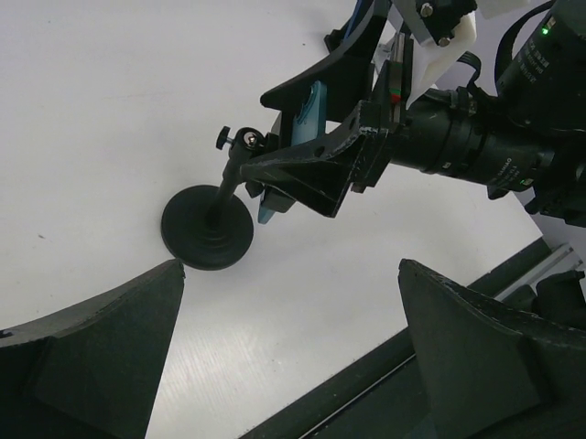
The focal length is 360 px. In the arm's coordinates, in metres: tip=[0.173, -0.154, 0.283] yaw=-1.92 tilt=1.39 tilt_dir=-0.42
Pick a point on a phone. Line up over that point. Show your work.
Phone: pixel (310, 102)
Where the gripper would land: (196, 357)
Error right in the picture ≈ 0.036 m
Error up in the picture ≈ 0.161 m
Picture right, in the arm's axes = (cos(yaw), sin(yaw)) = (cos(-1.92), sin(-1.92)) = (-0.342, -0.940)
Picture up, in the arm's axes = (-sin(yaw), cos(yaw)) = (0.940, -0.342)
Move = error right × picture right + error up × picture up = 0.036 × (-0.342, -0.940) + 0.161 × (0.940, -0.342) = (0.139, -0.089) m
Target = tip + move = (0.173, -0.154) + (0.139, -0.089) = (0.312, -0.243) m
Distance to move = √(0.139² + (-0.089)²) = 0.165 m
Lined up before moving (within 0.02 m)? 0.165 ≥ 0.02, so no
